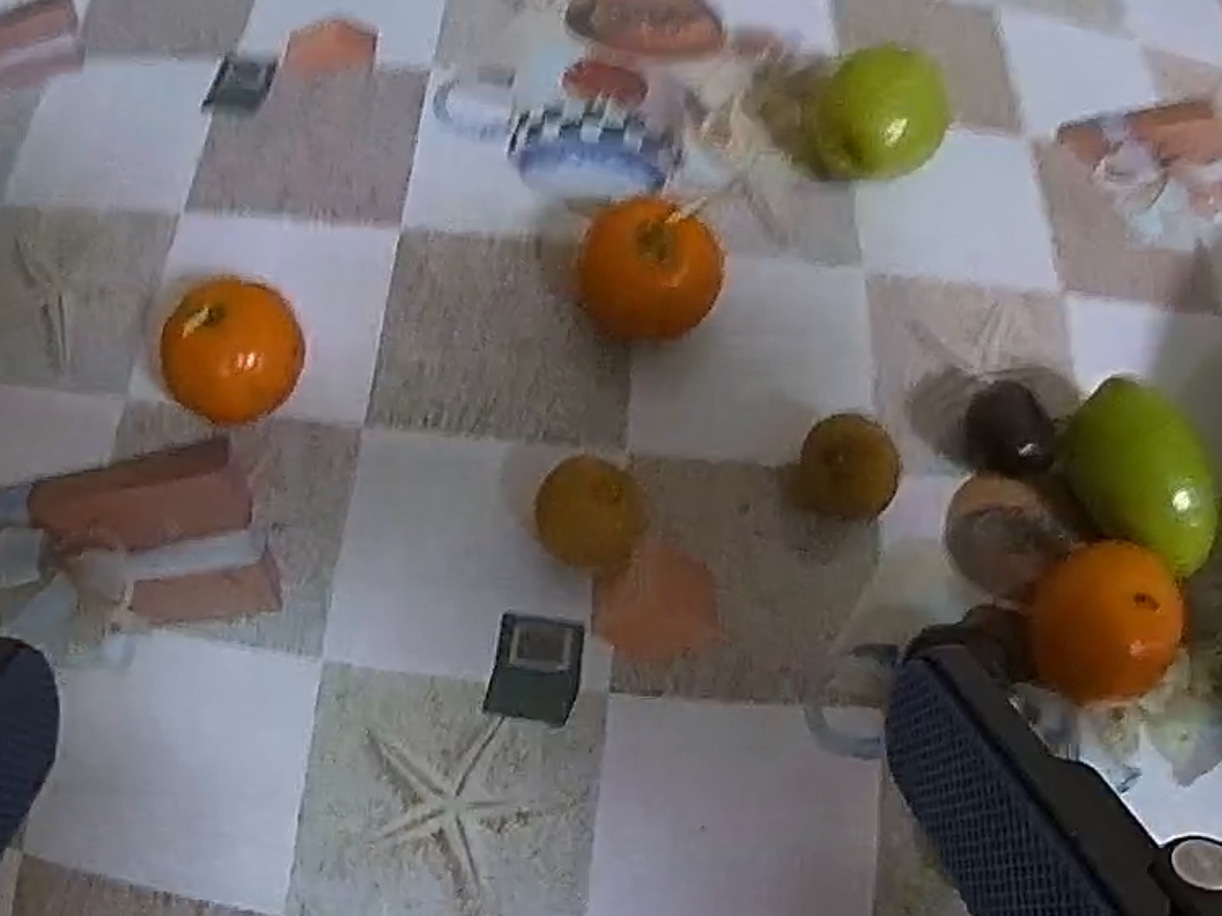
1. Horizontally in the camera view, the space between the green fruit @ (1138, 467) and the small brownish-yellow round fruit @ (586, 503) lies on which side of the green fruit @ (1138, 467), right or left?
Left.
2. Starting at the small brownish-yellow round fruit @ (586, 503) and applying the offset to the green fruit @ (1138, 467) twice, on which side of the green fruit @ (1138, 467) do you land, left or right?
Right.
